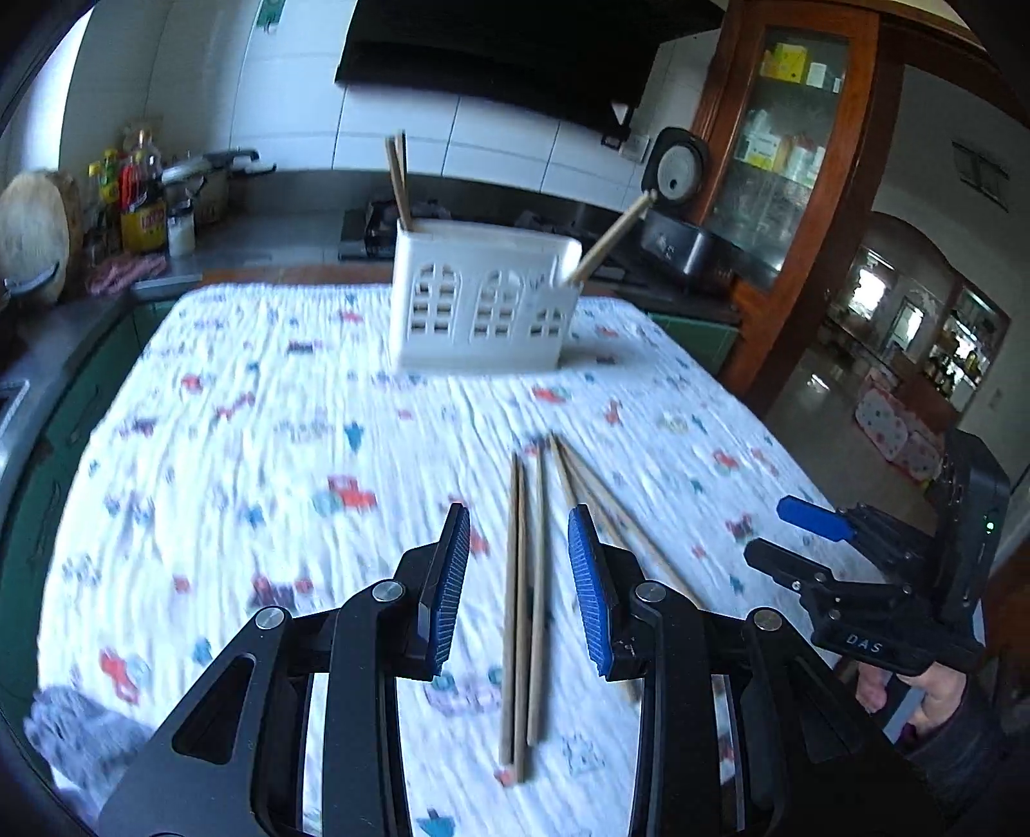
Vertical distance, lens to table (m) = 0.226
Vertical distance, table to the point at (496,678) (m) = 0.000
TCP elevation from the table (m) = 0.121
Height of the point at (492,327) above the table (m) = 0.057
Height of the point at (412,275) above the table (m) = 0.104
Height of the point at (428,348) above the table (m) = 0.030
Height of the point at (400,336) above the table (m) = 0.041
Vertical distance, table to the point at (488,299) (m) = 0.086
